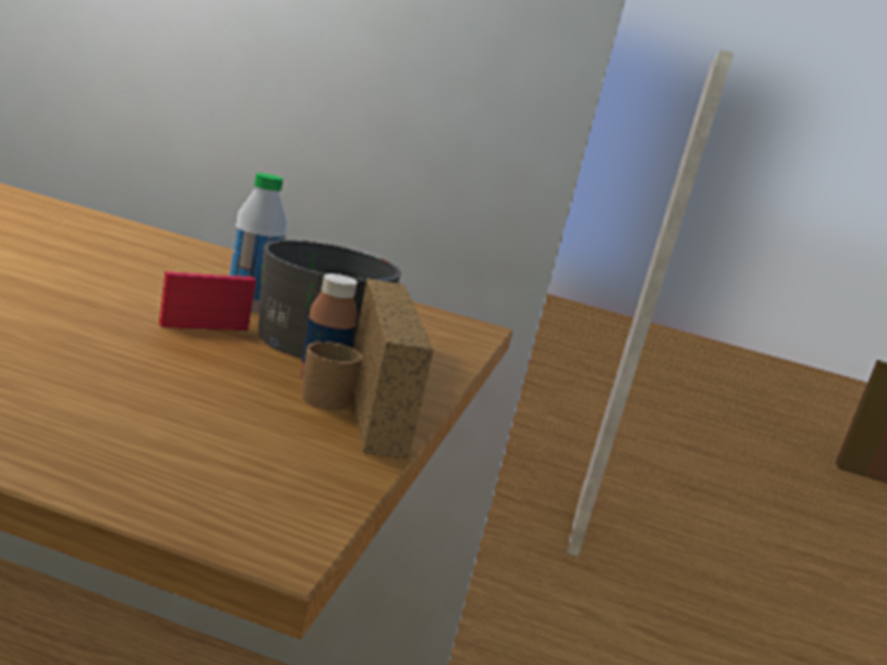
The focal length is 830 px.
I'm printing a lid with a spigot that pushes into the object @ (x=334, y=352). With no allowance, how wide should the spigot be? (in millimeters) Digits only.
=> 44
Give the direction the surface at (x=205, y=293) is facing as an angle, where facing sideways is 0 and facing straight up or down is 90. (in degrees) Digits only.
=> 0
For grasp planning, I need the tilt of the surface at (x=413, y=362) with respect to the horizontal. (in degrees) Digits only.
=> 90
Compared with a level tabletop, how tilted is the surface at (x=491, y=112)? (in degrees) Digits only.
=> 90
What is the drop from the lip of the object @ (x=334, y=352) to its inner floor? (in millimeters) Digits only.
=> 43
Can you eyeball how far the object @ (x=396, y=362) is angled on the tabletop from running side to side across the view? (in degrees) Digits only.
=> 80
